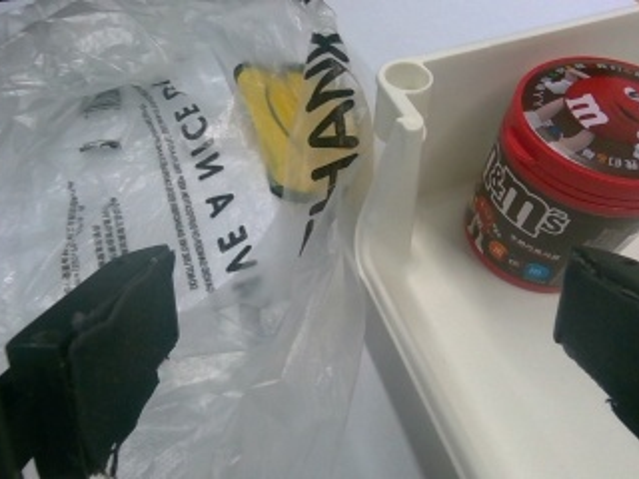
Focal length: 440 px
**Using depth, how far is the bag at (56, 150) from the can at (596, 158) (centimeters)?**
Roughly 25.0 centimeters

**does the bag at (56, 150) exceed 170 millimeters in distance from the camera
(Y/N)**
Y

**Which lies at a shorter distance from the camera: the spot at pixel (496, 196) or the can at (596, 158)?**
The can at (596, 158)

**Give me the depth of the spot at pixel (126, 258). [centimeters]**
Roughly 8.4 centimeters

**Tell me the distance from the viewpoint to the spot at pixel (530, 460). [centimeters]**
Roughly 15.2 centimeters

